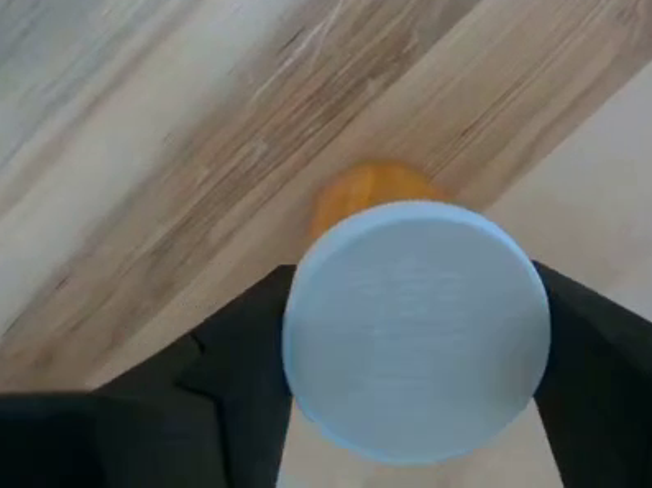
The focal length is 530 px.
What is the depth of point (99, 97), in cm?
13.8
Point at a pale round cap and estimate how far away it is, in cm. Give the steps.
Pixel: (416, 326)
Endpoints: (283, 332), (549, 332)
Size in the image = 549 - 283 = 266 px
True size ≈ 4.3 cm
Depth = focal length × true size / size in the image = 530 × 4.3 / 266 = 8.6 cm
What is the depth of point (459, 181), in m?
0.147
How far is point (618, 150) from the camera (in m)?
0.146
